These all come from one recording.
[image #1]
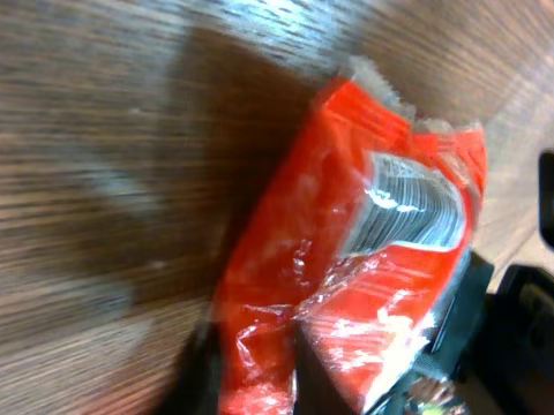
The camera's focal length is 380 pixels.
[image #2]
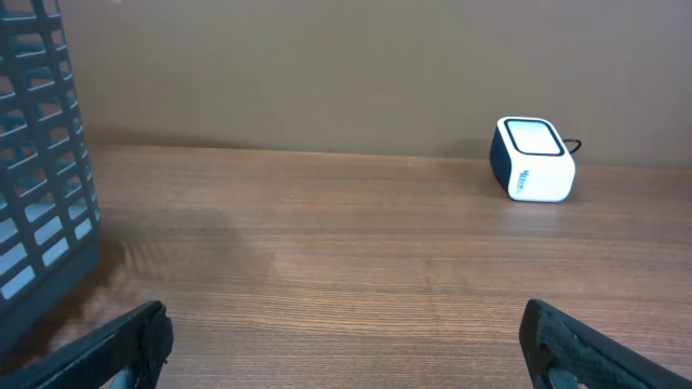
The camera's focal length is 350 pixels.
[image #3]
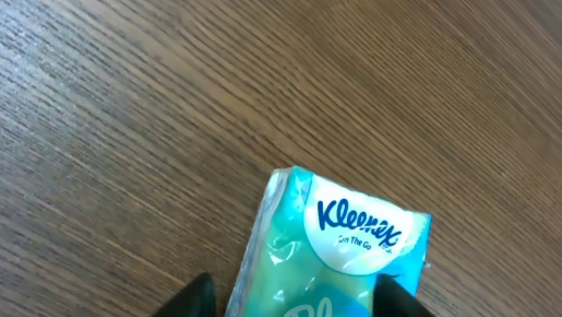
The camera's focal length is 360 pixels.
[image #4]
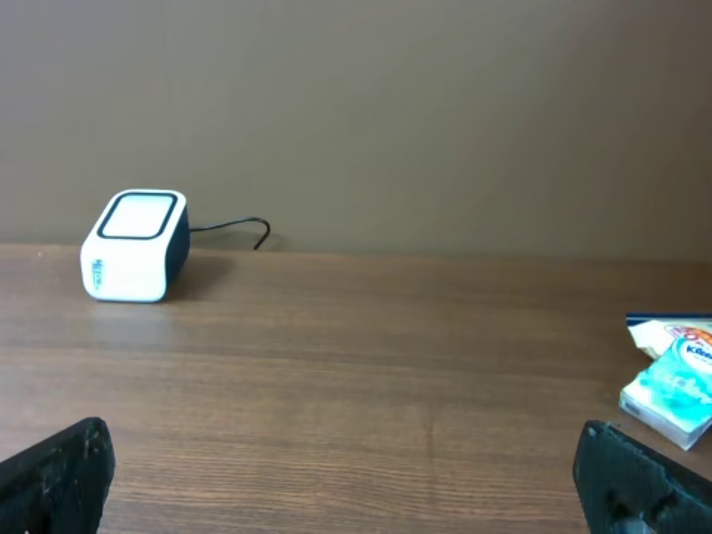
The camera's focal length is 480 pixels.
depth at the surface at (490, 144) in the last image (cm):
58.8
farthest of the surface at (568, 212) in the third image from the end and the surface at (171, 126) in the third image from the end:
surface at (171, 126) in the third image from the end
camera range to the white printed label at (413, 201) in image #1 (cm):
8.4
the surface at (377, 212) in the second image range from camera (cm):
46.3
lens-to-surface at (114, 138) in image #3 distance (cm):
11.3
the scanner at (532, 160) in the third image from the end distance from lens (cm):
47.9
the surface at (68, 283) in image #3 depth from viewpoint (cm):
10.4
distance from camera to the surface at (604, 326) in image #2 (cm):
31.2
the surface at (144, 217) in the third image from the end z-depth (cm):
43.5
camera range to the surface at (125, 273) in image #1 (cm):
7.5
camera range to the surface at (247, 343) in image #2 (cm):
28.6
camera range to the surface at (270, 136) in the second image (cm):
63.0
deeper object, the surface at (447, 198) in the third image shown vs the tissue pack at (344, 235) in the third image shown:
surface at (447, 198) in the third image shown
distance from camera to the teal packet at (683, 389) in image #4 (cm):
35.5
